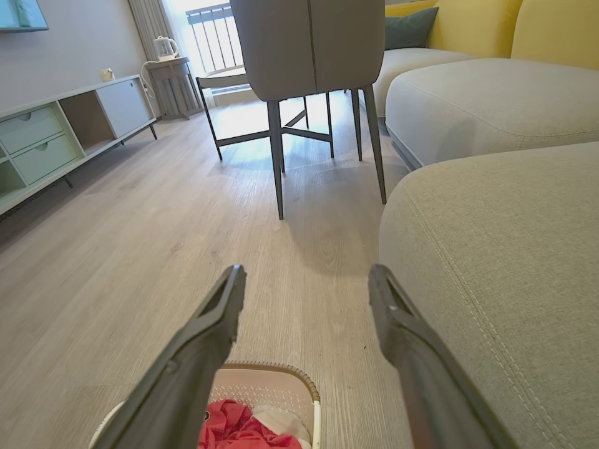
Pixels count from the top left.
point (352, 342) or point (29, 310) farther away: point (29, 310)
point (399, 216) camera range: 1.6 feet
depth of point (180, 148): 7.6 feet
